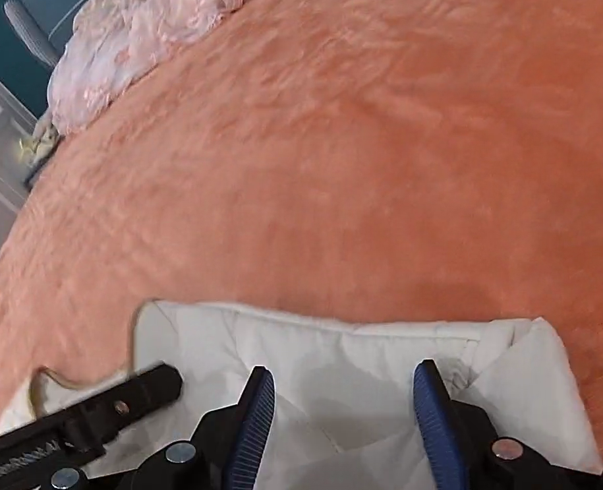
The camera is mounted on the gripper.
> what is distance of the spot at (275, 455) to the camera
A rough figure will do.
Looks like 13 cm.
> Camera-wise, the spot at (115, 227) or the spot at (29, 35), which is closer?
The spot at (115, 227) is closer to the camera.
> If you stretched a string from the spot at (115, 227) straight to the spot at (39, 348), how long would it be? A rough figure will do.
Estimated: 15 cm.
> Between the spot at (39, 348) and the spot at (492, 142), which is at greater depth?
The spot at (39, 348) is further.
